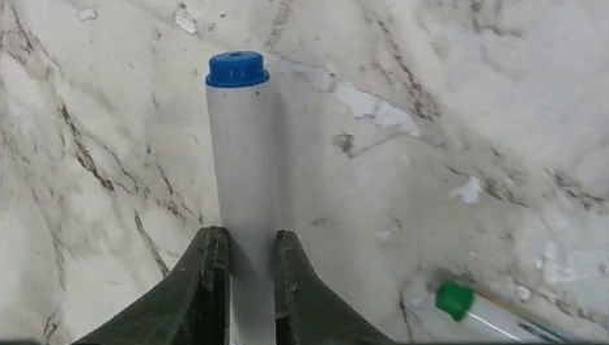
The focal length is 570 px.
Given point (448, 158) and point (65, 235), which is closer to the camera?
point (448, 158)

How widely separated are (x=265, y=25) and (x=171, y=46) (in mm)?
29

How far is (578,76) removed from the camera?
154mm

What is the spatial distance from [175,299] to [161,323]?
0.010m

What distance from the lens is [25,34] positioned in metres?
0.170

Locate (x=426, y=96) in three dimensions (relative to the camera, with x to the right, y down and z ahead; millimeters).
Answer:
(34, -21, 160)

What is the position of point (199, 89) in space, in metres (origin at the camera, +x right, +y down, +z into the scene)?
(-0.031, -0.025, 0.167)

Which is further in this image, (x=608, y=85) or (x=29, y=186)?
(x=29, y=186)

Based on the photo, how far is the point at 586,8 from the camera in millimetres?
150

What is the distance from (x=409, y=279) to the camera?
0.569 feet

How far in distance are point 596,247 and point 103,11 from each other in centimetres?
15.8

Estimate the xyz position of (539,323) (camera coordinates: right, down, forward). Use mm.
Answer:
(68, 44, 168)

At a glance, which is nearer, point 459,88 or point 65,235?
point 459,88

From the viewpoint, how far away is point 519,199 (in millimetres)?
163

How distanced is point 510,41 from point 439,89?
0.072ft

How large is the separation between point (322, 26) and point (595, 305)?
0.369 feet

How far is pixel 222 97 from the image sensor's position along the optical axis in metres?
0.140

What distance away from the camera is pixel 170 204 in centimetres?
17.7

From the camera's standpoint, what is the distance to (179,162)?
0.174 metres

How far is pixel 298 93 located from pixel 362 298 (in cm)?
6.6

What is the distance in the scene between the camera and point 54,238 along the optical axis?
0.609ft
